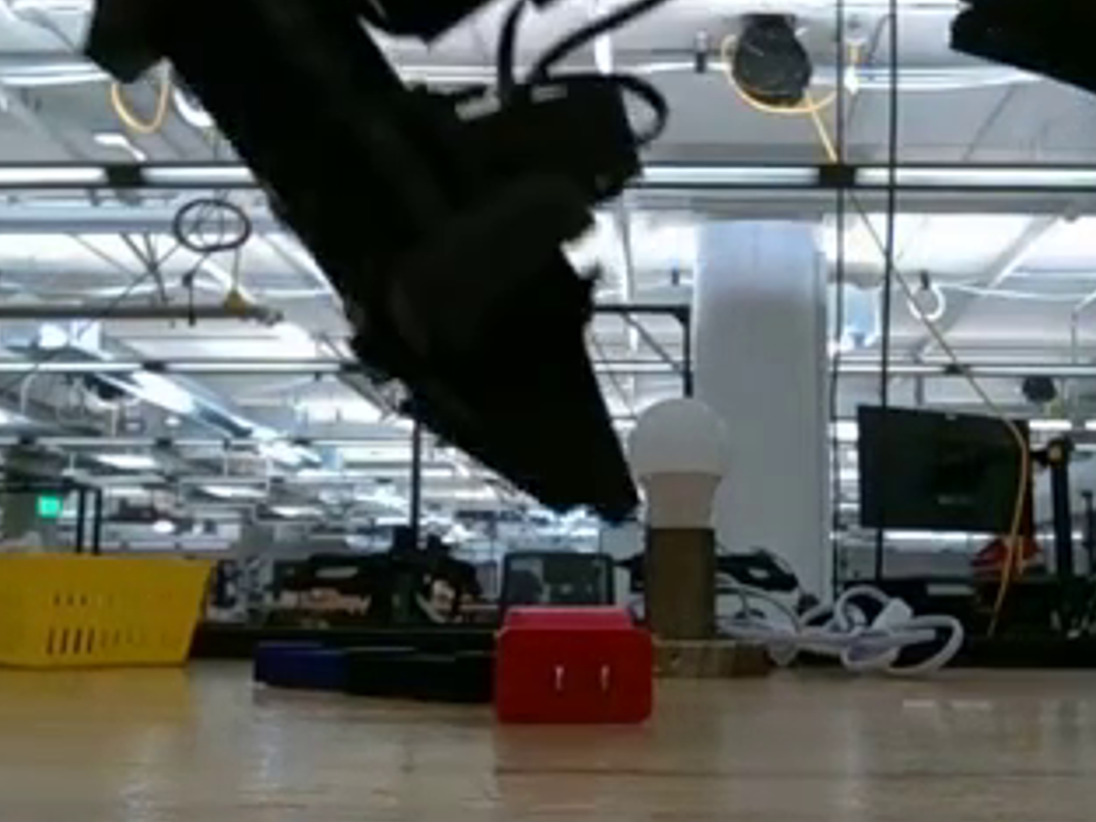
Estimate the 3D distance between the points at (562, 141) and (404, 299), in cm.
10.7
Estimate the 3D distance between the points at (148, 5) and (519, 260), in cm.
15.2
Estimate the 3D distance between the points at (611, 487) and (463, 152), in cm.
11.2
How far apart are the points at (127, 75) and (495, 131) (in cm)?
12.1
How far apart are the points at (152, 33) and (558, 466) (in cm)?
18.0
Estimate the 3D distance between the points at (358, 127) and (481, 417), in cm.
9.7
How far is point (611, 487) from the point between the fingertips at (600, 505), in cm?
4.3
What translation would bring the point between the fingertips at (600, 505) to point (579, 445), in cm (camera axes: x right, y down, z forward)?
-0.4, -1.8, -5.0
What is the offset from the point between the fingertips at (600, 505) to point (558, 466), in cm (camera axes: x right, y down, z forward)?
-1.0, -1.2, -5.1
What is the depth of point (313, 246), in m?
0.356
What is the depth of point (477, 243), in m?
0.285
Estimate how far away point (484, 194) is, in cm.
28.7
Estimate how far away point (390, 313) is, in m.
0.284
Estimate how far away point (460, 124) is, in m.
0.350
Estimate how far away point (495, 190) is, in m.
0.287
